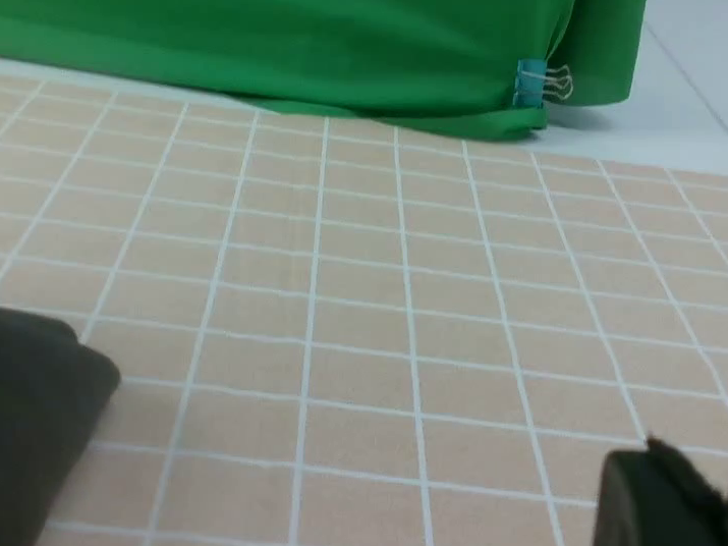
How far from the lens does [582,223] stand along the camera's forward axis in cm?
52.1

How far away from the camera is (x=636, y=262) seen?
493 mm

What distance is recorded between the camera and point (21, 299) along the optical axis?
0.402 m

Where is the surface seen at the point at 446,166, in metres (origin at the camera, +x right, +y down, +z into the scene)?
(0.050, -0.065, 0.560)

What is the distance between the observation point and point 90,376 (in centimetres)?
34.4

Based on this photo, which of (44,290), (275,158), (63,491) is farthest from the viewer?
(275,158)

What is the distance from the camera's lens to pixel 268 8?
58.8 centimetres

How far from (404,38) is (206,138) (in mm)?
142

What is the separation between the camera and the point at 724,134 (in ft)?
2.181

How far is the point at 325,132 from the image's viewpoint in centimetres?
57.6

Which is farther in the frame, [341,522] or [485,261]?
[485,261]

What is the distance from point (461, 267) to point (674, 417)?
13.1cm

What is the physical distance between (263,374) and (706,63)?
58.0 cm

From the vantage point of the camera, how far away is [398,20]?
579 mm

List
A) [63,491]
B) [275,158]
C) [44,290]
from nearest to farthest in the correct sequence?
[63,491] < [44,290] < [275,158]

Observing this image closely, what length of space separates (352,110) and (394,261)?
0.580 ft

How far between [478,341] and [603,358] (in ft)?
0.187

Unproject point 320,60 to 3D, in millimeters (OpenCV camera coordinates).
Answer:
(-29, -139, 604)

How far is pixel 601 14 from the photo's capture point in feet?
1.855

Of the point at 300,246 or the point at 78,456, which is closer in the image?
the point at 78,456

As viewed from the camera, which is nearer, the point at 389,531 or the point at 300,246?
the point at 389,531

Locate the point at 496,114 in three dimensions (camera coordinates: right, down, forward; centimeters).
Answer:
(8.5, -10.1, 59.2)

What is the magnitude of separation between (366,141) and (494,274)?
150 mm
